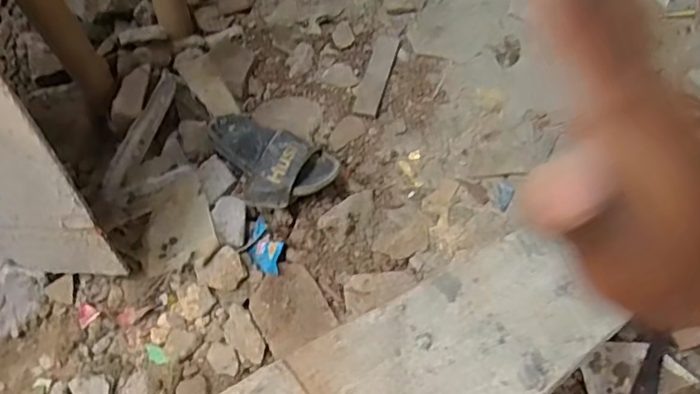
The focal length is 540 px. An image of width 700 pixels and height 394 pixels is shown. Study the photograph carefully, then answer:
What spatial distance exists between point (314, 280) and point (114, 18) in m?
0.764

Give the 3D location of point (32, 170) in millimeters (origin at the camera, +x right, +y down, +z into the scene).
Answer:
(-393, -33, 672)

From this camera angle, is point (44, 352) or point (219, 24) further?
point (219, 24)

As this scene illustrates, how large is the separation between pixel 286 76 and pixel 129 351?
57.8cm

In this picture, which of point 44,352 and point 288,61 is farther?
point 288,61

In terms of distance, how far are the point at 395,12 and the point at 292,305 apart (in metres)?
0.662

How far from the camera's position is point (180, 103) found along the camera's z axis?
1.059 metres

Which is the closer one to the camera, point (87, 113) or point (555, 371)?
point (555, 371)

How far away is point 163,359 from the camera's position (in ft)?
2.609

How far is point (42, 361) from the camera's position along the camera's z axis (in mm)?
795

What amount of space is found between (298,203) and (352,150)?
0.145 metres

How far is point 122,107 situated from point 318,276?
0.508 metres

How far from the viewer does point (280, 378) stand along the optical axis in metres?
0.480

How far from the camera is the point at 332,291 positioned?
0.849m

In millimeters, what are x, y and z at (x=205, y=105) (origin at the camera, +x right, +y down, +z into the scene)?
(-268, -170, 1009)

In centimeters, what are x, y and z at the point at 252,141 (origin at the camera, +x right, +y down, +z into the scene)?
(-17.0, -9.6, 94.8)

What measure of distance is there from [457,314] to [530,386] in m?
0.098

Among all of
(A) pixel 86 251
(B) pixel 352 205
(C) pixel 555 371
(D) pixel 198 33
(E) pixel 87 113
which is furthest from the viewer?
(D) pixel 198 33

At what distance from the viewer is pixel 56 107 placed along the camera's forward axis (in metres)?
1.061

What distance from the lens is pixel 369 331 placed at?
1.767 ft

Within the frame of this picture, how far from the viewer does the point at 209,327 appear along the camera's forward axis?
2.705 feet

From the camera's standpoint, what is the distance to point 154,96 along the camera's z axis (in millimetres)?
1051

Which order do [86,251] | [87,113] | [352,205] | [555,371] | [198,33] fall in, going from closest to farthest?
[555,371]
[86,251]
[352,205]
[87,113]
[198,33]
